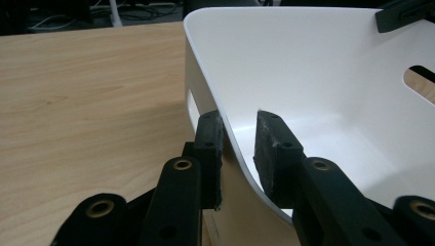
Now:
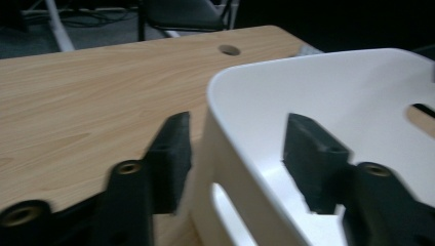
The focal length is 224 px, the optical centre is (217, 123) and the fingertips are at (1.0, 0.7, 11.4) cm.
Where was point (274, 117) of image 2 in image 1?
[261, 71]
